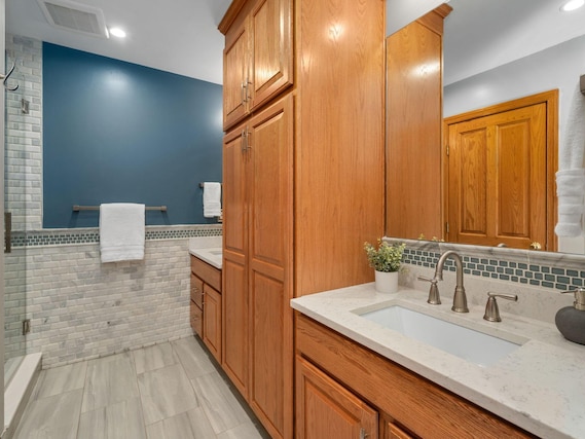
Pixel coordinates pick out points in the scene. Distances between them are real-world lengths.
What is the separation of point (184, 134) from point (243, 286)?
1.84 meters

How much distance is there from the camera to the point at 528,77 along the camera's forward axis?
0.98 m

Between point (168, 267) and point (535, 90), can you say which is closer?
point (535, 90)

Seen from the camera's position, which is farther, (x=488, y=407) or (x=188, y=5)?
(x=188, y=5)

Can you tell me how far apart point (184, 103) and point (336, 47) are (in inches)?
79.0

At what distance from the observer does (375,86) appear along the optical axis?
1402 millimetres

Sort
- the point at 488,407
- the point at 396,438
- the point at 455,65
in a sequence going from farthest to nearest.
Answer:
the point at 455,65
the point at 396,438
the point at 488,407

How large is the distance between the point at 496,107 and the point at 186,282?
2.71 m

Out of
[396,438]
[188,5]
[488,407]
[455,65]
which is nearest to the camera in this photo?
[488,407]

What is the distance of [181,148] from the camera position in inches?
110

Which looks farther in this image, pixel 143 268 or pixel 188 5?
pixel 143 268

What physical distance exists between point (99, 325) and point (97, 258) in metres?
0.56

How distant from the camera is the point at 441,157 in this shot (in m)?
1.26

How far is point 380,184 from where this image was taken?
144 cm

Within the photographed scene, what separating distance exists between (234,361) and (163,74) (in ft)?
8.49

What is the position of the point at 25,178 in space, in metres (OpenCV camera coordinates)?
(-2.03, -0.31, 2.22)

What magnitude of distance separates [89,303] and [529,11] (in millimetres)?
3242

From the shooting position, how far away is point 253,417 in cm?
170

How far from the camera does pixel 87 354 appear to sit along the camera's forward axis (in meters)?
2.41

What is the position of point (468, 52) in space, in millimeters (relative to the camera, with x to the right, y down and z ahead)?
(748, -708, 1181)

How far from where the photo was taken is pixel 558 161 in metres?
0.89

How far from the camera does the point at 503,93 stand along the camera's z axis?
105 cm

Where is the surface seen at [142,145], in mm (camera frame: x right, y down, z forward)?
(-1365, -675, 2627)
